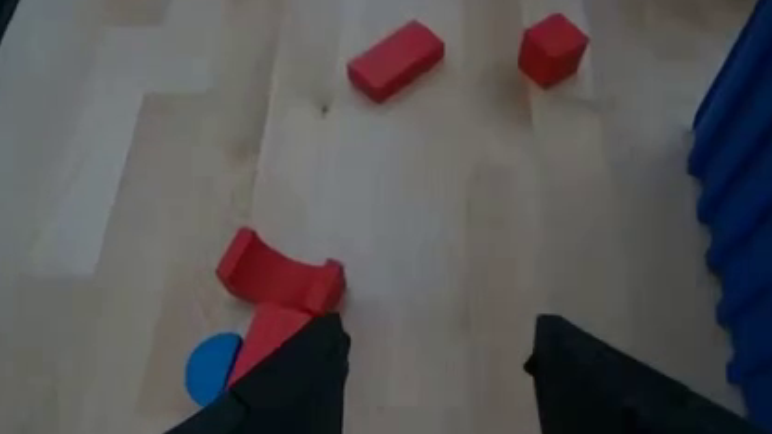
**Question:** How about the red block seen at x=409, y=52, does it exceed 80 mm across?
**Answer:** Nope.

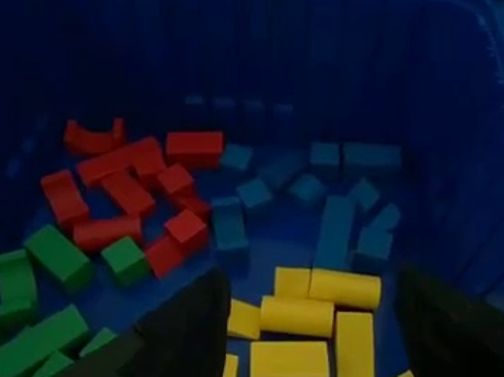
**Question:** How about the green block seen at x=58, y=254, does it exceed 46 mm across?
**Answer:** Nope.

